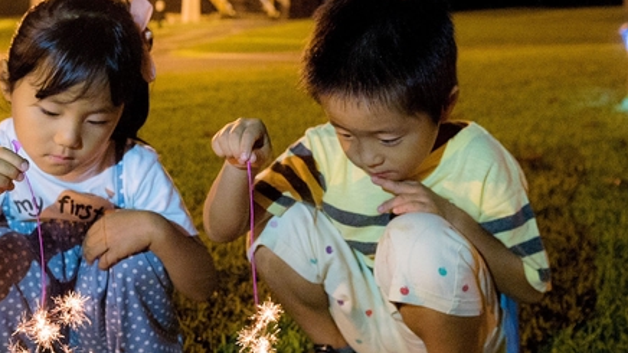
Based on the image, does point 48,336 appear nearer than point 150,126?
Yes

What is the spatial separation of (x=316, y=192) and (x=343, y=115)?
0.37 metres

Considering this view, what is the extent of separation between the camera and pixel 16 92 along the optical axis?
2002 millimetres

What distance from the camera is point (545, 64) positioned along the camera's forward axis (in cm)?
1150

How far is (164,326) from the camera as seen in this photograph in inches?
85.9

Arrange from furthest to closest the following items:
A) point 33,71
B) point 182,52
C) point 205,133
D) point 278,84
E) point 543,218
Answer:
1. point 182,52
2. point 278,84
3. point 205,133
4. point 543,218
5. point 33,71

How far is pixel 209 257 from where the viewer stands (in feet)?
7.03

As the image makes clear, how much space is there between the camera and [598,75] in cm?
1041

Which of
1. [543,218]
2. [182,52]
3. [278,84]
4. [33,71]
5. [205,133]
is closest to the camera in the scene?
[33,71]

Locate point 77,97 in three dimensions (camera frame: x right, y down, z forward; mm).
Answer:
(-569, -189, 1940)

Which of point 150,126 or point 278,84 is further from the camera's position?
point 278,84

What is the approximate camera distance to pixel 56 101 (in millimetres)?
1937

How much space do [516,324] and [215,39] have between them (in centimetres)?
1444

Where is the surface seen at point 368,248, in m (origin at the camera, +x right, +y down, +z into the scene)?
(0.14, 0.20, 2.32)

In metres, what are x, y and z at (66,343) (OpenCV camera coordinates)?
(-0.67, 0.45, 2.21)

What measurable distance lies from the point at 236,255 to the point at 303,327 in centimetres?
118

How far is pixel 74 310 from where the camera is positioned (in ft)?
6.86

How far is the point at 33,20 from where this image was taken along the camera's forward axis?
1988mm

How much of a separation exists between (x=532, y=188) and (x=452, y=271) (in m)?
3.12

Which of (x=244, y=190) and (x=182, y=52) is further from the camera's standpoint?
(x=182, y=52)

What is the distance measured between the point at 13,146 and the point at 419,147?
105 centimetres

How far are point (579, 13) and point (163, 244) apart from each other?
76.7ft

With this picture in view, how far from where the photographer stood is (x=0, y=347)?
2.03m
